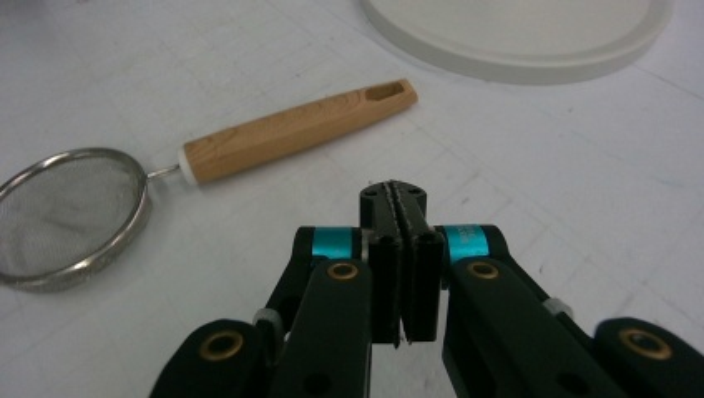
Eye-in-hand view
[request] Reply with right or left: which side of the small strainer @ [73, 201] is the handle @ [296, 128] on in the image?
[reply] Right
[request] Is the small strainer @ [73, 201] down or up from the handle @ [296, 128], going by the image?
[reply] Down
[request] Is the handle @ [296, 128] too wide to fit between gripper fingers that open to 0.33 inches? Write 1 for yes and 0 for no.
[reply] 1
